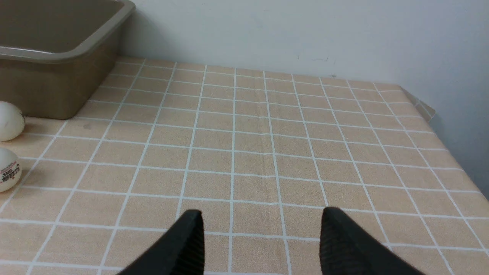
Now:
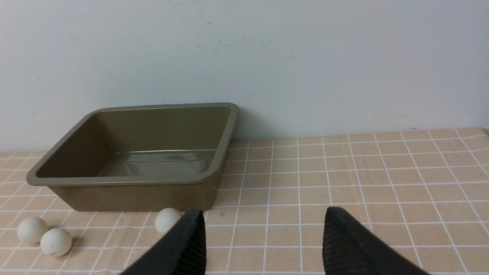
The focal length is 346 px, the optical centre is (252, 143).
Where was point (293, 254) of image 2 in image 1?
[175, 178]
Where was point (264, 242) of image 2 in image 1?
[138, 161]
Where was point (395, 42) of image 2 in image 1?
out of view
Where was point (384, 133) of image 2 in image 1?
[302, 76]
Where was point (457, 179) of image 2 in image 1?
[372, 125]
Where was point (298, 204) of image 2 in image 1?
[192, 128]
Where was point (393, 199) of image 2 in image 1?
[304, 135]
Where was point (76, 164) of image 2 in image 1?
out of view
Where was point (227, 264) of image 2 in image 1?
[77, 181]
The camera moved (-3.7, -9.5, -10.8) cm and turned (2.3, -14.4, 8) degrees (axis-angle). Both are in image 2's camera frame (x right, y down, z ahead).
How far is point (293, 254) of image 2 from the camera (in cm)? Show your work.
Match in image 1: (175, 178)
Lens distortion: small
Without the rotation = (175, 178) rotated by (-2.3, 14.4, -8) degrees = (269, 195)
Disparity in y = 195 - 254 = -59 px
Pixels from centre = 195 - 143 = 52 px
Depth = (focal length × move down - pixels from centre × move ahead) / disparity = (346 × (-9.5) - 52 × (-10.8)) / (-59) = (-3287 - (-561.6)) / (-59) = -2725.4 / (-59) = 46.2 cm
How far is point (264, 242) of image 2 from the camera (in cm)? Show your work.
Match in image 1: (138, 161)
Lens distortion: small
Without the rotation = (138, 161) rotated by (-2.3, 14.4, -8) degrees = (233, 183)
Disparity in y = 183 - 242 = -59 px
Pixels from centre = 183 - 143 = 40 px
Depth = (focal length × move down - pixels from centre × move ahead) / disparity = (346 × (-9.5) - 40 × (-10.8)) / (-59) = (-3287 - (-432)) / (-59) = -2855 / (-59) = 48.4 cm
